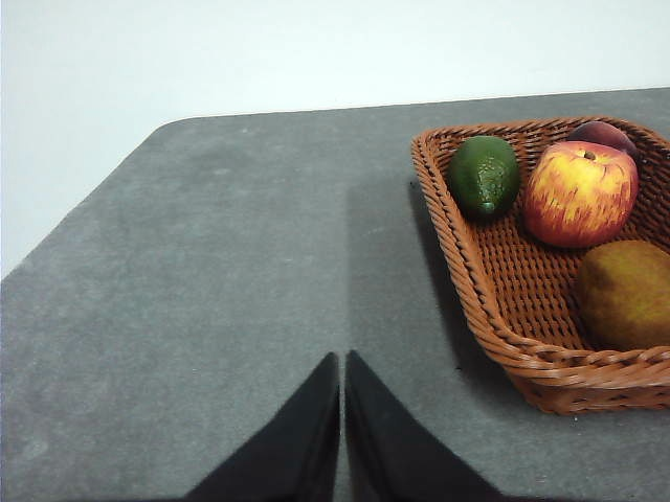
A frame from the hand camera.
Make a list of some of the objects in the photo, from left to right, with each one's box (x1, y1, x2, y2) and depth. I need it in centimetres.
- brown wicker basket: [412, 116, 670, 414], 30.2 cm
- green avocado: [446, 135, 520, 221], 35.5 cm
- red yellow apple: [522, 141, 639, 248], 30.4 cm
- red yellow apple: [566, 120, 639, 162], 36.3 cm
- green avocado: [576, 241, 670, 350], 24.2 cm

